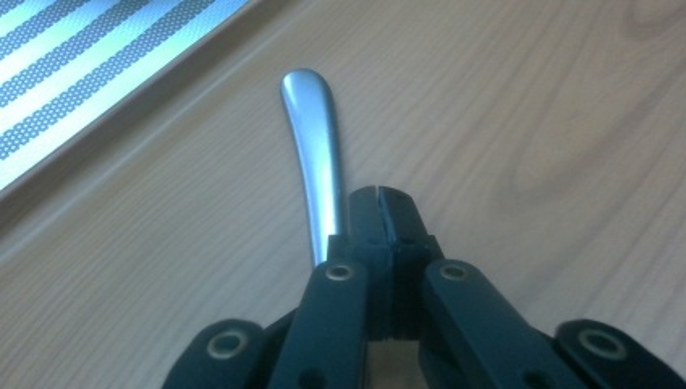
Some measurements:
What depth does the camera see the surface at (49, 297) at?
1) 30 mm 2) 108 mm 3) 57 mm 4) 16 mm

2) 108 mm

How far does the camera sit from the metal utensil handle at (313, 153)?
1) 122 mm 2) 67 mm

1) 122 mm

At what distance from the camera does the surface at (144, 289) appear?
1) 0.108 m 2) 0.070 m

1) 0.108 m

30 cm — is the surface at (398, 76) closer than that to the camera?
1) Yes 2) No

1) Yes

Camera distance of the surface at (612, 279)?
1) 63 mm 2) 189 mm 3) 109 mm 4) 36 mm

3) 109 mm

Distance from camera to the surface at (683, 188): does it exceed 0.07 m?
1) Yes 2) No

1) Yes

